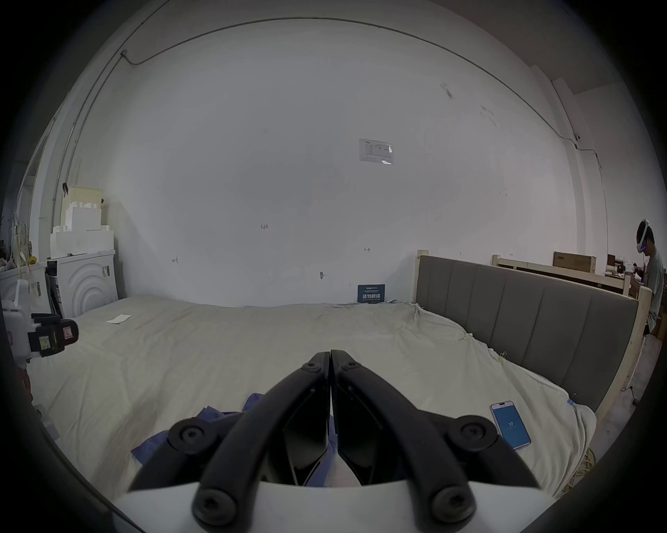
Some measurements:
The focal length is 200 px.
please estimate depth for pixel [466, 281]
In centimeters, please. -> 69.4 centimeters
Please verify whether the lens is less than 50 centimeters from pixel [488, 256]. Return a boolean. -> False
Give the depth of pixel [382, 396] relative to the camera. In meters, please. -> 0.061 meters
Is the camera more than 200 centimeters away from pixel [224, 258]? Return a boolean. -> False
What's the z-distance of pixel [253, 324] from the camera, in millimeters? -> 811 millimeters
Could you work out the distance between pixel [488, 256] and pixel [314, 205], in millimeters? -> 1411 millimeters
